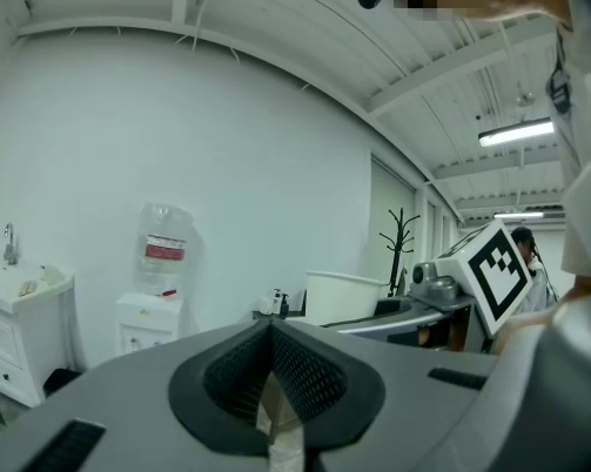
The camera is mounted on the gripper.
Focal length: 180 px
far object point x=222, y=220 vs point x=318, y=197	point x=318, y=197
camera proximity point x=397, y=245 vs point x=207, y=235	point x=207, y=235
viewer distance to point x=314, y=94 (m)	1.45
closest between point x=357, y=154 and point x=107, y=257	point x=107, y=257
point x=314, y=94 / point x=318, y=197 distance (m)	1.04
